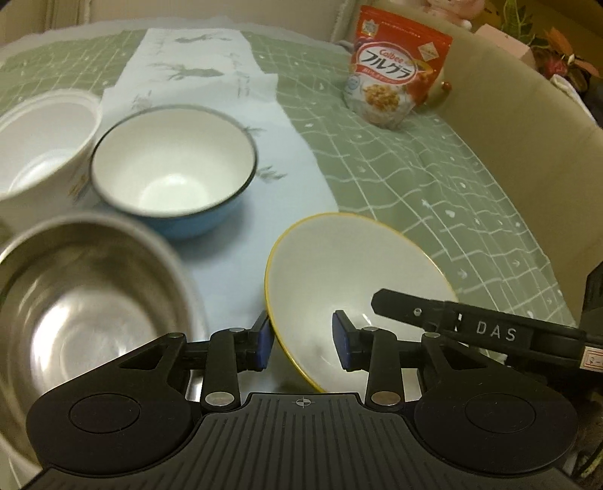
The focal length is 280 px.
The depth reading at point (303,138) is 38.1 cm.
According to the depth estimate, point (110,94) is 29.9 cm from the camera.
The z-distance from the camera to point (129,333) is 15.6 cm.
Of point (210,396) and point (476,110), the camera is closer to point (210,396).
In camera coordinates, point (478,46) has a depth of 53.4 cm.
